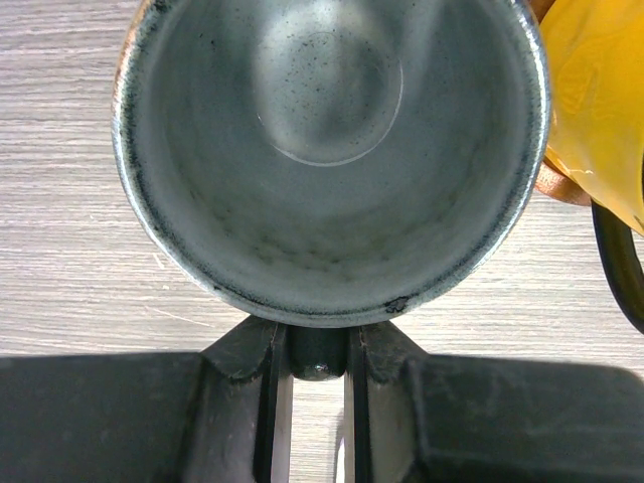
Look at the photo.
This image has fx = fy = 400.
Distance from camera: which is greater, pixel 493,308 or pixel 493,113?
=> pixel 493,308
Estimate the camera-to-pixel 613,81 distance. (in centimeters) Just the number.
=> 9.1
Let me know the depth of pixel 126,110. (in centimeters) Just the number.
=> 7.2
